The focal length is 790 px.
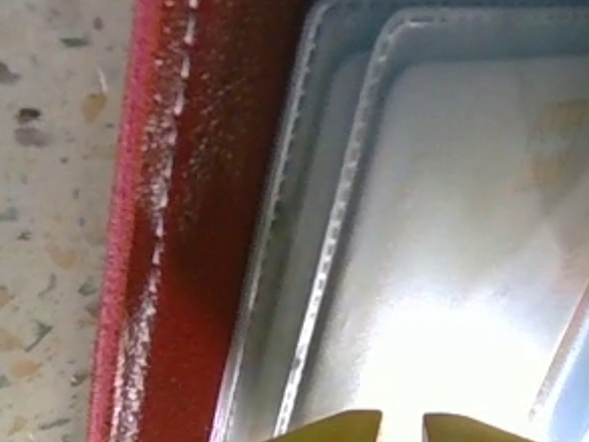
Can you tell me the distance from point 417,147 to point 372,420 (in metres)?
0.03

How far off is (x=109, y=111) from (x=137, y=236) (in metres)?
0.01

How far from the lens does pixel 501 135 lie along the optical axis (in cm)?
8.5

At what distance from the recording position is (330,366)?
0.09m

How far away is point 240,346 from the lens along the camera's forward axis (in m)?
0.08

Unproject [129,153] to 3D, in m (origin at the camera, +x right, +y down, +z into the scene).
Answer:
(-0.013, -0.006, 0.067)

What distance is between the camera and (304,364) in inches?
3.54

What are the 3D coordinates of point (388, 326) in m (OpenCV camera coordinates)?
(0.011, 0.013, 0.094)

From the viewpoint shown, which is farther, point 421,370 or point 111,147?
point 421,370

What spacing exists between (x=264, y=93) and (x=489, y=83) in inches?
1.02

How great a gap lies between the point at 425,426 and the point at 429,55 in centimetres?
4.0

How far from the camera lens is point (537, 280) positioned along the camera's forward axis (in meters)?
0.11

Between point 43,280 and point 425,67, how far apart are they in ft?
0.13

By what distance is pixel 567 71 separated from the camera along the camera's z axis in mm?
85

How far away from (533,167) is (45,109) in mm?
56

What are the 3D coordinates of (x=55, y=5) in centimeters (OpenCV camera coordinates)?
(-1.7, -1.6, 5.9)

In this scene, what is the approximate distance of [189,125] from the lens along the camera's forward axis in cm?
6.6

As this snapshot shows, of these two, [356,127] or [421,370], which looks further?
[421,370]

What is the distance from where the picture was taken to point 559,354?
124 millimetres

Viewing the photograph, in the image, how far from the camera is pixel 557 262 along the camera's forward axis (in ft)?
0.35

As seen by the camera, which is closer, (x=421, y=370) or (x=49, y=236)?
(x=49, y=236)
